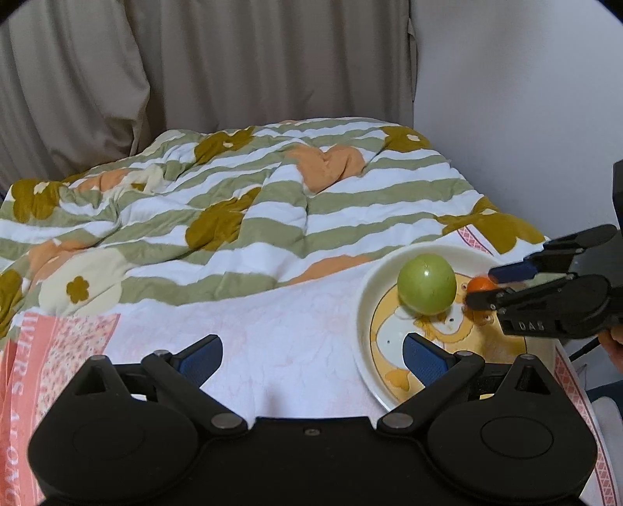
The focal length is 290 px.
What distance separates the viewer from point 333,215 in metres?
0.684

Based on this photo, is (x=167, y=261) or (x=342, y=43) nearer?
(x=167, y=261)

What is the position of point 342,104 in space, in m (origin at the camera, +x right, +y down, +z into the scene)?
(0.141, -0.785, 1.200)

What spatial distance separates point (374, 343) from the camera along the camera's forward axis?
24.5 cm

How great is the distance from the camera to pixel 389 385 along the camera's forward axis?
21.9 cm

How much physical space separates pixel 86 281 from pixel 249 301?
50.7 cm

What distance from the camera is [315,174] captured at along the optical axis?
28.90 inches

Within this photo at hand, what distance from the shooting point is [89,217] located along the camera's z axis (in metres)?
0.674

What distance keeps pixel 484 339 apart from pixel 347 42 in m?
1.284

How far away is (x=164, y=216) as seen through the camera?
665 mm

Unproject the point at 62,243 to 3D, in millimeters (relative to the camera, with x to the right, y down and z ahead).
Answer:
(-715, -81, 600)

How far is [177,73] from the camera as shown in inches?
34.45

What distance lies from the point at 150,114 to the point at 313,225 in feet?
3.046

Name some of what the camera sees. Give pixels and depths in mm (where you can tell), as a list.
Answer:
- green apple [426,283]: 237 mm
- small orange [481,285]
- crumpled striped floral blanket [234,202]: 703 mm

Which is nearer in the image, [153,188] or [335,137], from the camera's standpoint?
[153,188]

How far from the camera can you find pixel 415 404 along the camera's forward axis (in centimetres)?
6.8

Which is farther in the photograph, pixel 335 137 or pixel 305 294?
pixel 335 137

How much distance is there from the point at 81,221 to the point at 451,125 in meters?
1.314
